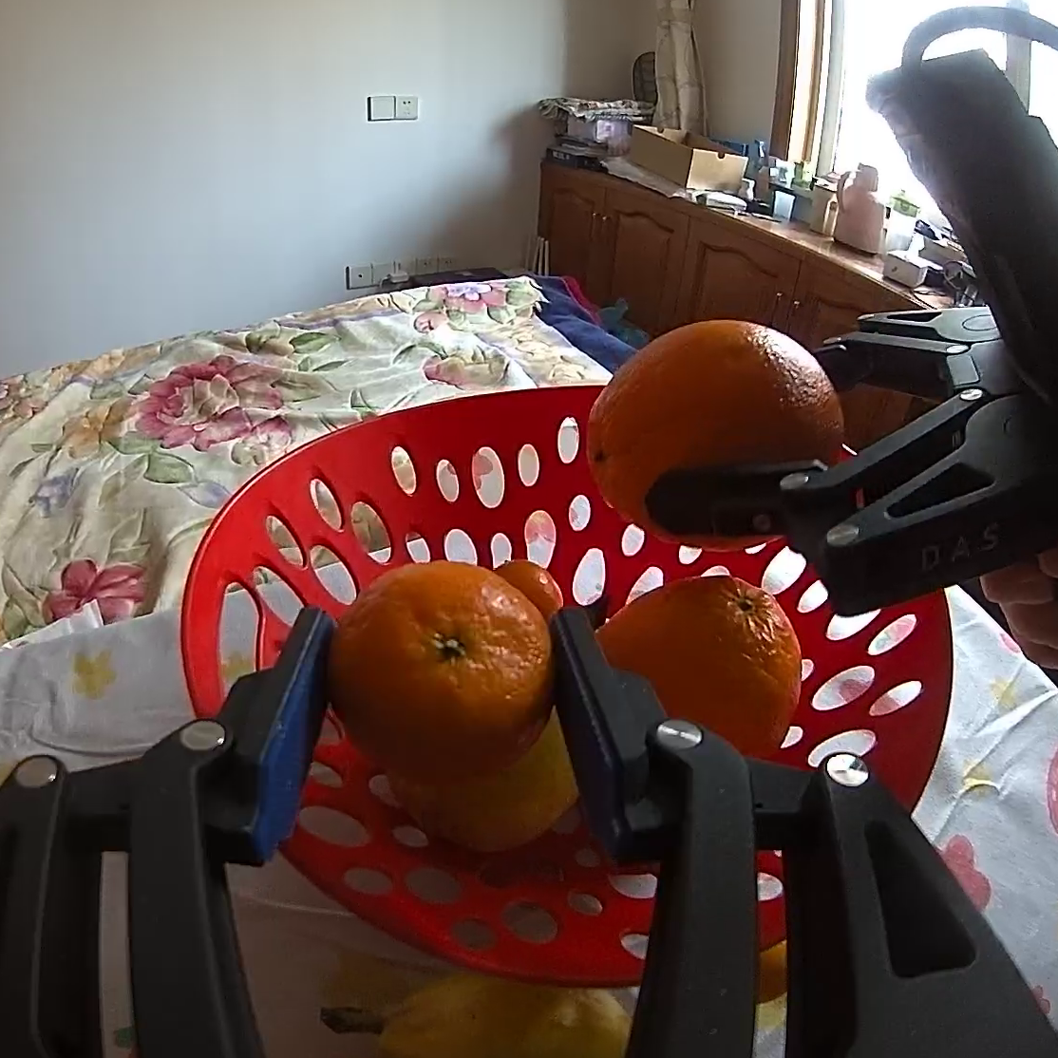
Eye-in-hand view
Of the yellow fruit at pixel (500, 809) and the small orange at pixel (438, 651), the shallower in depth is the small orange.
The breadth of the small orange at pixel (438, 651) is about 4 centimetres.
The red basket is at a depth of 26 centimetres.
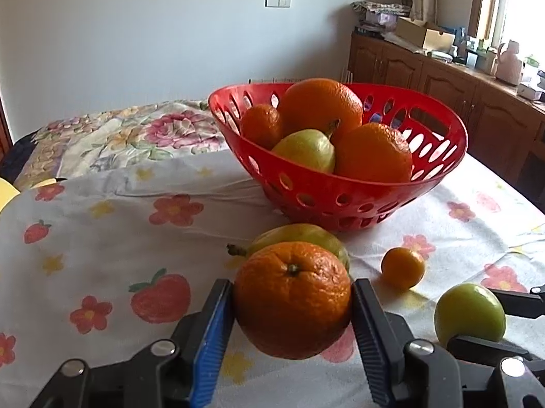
Of the red basket and the small orange at pixel (293, 288), the shallower in depth is the small orange.
The fruit-printed cloth at pixel (92, 265) is at a depth of 23 centimetres.
